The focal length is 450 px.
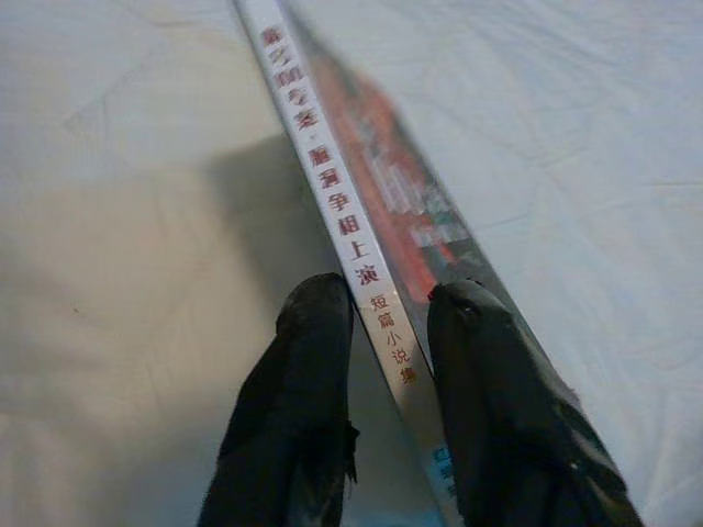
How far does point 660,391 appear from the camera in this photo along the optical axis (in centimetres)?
23.6

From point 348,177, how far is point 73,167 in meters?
0.169

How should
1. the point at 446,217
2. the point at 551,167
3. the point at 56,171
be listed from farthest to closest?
the point at 551,167 → the point at 56,171 → the point at 446,217

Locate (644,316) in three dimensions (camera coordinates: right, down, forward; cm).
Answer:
(16.3, 2.9, 25.1)

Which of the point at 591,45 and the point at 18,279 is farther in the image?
the point at 591,45

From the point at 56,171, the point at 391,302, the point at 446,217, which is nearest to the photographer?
the point at 391,302

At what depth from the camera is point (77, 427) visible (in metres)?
0.168

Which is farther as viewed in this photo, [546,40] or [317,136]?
[546,40]

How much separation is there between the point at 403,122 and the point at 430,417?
0.707 feet

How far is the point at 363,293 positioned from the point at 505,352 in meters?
0.036

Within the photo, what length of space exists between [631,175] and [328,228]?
0.276m

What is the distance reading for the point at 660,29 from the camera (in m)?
0.379

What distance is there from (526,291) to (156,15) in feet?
0.875

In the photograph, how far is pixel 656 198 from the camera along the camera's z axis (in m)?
0.293

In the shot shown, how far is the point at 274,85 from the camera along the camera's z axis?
11.4 centimetres

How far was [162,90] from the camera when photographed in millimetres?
240

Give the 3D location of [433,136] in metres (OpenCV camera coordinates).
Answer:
(0.047, -0.078, 0.271)

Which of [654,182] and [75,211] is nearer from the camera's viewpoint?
[75,211]

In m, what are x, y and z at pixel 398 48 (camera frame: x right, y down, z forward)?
(0.028, -0.145, 0.297)

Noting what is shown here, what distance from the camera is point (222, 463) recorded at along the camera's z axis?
62mm

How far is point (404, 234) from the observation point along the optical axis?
4.83 inches

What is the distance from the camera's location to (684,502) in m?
0.231

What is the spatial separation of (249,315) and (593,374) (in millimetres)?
176
